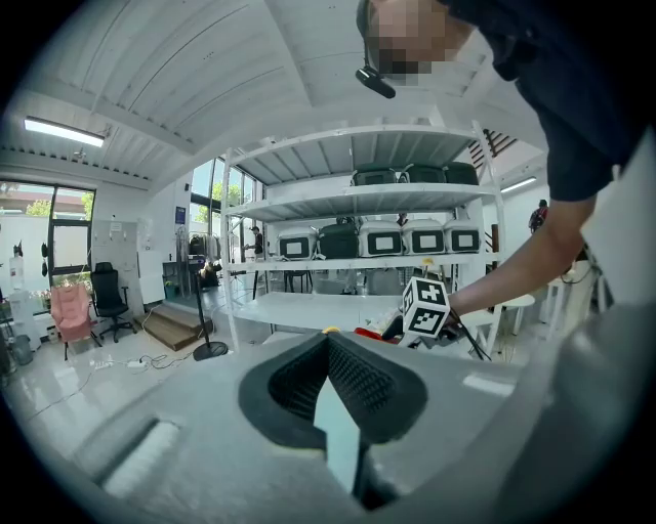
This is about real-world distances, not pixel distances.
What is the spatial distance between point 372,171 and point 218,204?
18.323 ft

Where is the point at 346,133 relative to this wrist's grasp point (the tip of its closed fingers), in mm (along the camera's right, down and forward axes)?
(128, -843, 709)

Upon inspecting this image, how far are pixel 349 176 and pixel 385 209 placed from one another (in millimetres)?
498

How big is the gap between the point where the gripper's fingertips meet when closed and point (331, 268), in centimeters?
77.9

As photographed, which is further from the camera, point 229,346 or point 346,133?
point 229,346

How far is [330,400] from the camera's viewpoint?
1.226 ft

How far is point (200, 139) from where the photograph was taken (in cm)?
156.0

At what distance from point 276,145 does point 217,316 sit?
243.0 centimetres

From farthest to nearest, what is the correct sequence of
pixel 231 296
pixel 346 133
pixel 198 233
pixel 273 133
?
pixel 198 233, pixel 273 133, pixel 231 296, pixel 346 133

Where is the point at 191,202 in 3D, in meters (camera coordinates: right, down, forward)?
(-3.882, -1.610, 3.485)

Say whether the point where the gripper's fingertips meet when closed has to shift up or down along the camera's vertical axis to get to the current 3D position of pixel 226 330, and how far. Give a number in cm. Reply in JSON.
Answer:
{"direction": "down", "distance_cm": 104.8}

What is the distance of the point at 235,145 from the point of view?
1.684 metres

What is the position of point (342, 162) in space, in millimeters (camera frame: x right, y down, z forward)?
(152, -842, 1227)

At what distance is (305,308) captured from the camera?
1178 mm

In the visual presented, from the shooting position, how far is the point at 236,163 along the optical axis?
1.017 meters

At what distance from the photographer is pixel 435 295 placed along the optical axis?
22.9 cm

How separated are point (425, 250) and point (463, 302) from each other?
791 millimetres

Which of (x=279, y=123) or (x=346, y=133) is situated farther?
(x=279, y=123)

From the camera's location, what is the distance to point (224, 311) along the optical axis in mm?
2159

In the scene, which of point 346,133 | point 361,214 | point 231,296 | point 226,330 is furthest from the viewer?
point 226,330

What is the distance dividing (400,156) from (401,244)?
0.788 metres

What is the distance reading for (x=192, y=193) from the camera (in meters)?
3.465

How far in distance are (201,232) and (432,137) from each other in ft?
17.717

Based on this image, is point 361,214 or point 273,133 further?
point 273,133

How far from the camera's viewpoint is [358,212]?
4.545 ft

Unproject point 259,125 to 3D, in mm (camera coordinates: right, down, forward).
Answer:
(-832, -1682, 1510)

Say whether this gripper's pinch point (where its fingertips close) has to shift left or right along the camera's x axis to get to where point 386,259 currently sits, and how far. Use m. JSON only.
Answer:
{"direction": "right", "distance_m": 0.333}
